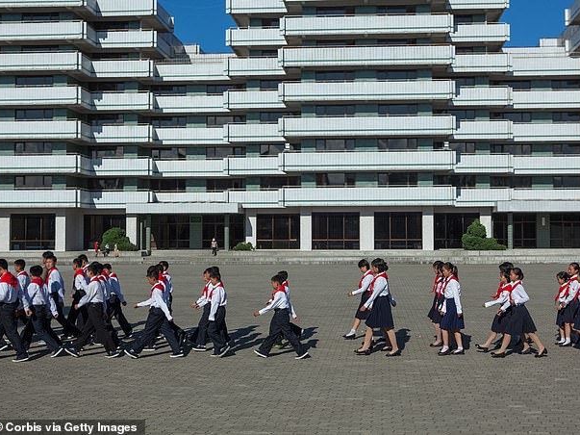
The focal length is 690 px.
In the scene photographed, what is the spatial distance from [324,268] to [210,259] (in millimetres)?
9757

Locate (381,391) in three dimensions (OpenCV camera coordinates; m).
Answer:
(1.36, 2.58, 10.28)

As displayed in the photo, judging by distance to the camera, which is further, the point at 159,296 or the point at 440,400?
the point at 159,296

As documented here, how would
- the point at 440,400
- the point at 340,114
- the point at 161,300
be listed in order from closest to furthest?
the point at 440,400, the point at 161,300, the point at 340,114

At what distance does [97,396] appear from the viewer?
9.85m

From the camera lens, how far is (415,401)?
958 cm

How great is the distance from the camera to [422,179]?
53.9 meters

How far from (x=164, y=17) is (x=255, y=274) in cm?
3444

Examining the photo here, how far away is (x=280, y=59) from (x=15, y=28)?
70.4ft

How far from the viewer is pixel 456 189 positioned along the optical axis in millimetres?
54388

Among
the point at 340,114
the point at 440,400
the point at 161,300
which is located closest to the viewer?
the point at 440,400

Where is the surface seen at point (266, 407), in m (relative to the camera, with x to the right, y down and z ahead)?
(-0.31, 2.55, 9.30)

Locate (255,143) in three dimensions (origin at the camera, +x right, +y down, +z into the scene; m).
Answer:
(-2.89, -6.14, 57.80)

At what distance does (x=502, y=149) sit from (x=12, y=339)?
5075 centimetres

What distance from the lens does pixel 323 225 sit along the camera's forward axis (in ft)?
180

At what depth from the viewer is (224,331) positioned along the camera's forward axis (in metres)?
13.7

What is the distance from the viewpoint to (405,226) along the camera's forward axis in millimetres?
54475

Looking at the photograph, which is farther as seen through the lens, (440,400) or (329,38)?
(329,38)

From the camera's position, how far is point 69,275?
3448 centimetres

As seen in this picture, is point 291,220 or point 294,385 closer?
point 294,385

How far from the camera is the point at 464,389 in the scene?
10.3 metres

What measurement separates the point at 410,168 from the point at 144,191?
2194 cm

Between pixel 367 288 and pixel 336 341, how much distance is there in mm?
1485
